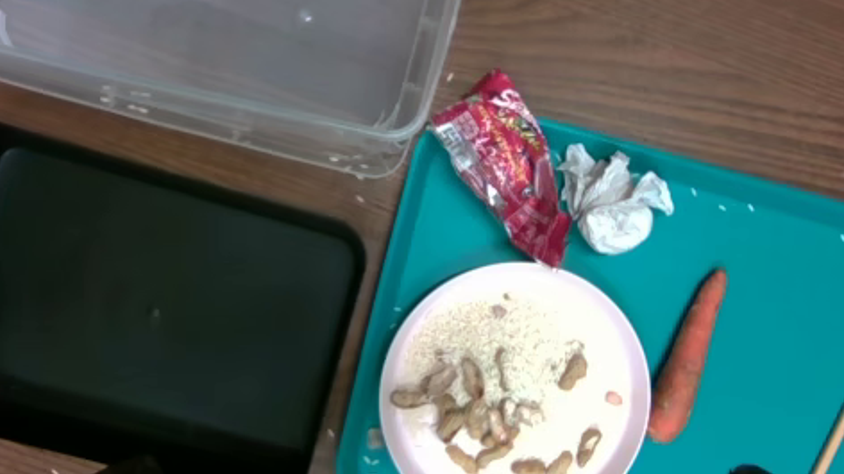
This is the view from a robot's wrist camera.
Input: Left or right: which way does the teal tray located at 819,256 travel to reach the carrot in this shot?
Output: left
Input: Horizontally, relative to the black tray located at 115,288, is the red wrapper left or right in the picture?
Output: right
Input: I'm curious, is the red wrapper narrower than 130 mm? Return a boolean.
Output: true
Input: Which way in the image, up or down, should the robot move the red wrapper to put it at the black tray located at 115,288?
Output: down
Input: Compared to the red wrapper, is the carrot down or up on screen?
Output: down
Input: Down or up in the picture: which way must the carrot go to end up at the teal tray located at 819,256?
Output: up
